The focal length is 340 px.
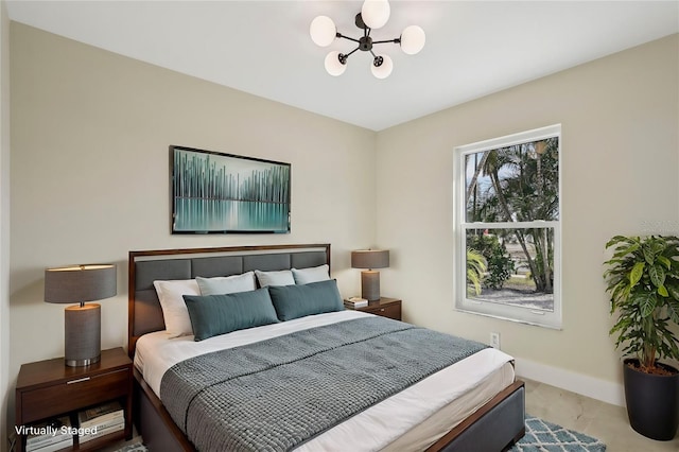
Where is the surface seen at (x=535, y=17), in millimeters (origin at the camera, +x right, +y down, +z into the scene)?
(1218, -1297, 2145)

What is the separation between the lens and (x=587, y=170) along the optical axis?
108 inches

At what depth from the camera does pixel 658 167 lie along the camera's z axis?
7.91ft

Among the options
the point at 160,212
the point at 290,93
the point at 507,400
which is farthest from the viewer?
the point at 290,93

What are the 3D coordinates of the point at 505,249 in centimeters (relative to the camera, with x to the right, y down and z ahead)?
(164, 24, 341)

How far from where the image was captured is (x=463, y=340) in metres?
2.46

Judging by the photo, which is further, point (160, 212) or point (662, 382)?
point (160, 212)

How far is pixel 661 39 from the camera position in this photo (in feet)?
7.86

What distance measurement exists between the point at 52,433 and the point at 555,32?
13.1 ft

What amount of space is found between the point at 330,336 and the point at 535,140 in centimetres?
254

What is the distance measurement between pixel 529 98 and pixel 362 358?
106 inches

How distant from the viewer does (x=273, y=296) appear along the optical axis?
293 centimetres

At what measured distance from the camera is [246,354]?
2.12 meters

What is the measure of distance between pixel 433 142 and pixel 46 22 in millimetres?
3396

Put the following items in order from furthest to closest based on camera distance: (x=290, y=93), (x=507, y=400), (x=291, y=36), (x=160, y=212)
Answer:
(x=290, y=93), (x=160, y=212), (x=291, y=36), (x=507, y=400)

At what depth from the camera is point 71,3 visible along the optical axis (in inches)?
81.0

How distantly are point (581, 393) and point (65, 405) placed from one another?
364 centimetres

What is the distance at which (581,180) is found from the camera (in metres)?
2.78

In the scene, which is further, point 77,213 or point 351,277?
point 351,277

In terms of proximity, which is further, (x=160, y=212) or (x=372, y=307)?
(x=372, y=307)

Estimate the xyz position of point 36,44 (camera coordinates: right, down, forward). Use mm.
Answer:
(-2022, -1215, 2301)

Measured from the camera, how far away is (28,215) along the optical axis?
88.8 inches

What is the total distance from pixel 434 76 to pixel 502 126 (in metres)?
0.87
